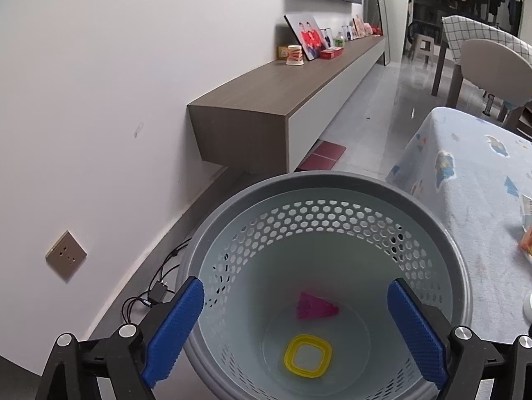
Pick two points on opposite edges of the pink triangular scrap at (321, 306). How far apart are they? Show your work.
Physical span ≈ 6.8 cm
Edges: (297, 306), (336, 306)
Apparent span = 336 - 297 = 39 px
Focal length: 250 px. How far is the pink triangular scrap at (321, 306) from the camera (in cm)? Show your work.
Depth = focal length · physical span / apparent span = 250 · 6.8 / 39 = 43.6 cm
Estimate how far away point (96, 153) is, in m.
0.417
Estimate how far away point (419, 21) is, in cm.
305.6
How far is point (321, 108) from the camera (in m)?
0.801
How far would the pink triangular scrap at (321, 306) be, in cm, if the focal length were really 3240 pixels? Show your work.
Depth = focal length · physical span / apparent span = 3240 · 6.8 / 39 = 564.9 cm
